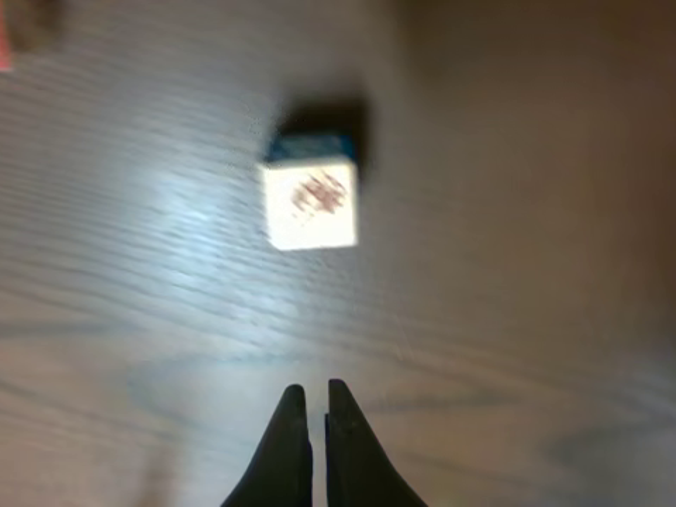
- What's the distance from my viewpoint to pixel (x=592, y=244)?
[A] 19.7 cm
[B] 42.0 cm
- A
- What's the distance from my viewpoint to pixel (x=207, y=142)?
[A] 2.2 cm
[B] 4.3 cm
[C] 8.5 cm
[D] 16.9 cm
- D
- What's the distance from my viewpoint to pixel (x=327, y=302)?
[A] 20.8 cm
[B] 12.2 cm
[C] 7.1 cm
- A
- What's the distance from my viewpoint to pixel (x=607, y=328)?
[A] 21.9 cm
[B] 33.6 cm
- A
- What's the distance from my viewpoint to pixel (x=354, y=27)?
[A] 8.6 cm
[B] 15.2 cm
[C] 47.7 cm
[D] 26.9 cm
- B
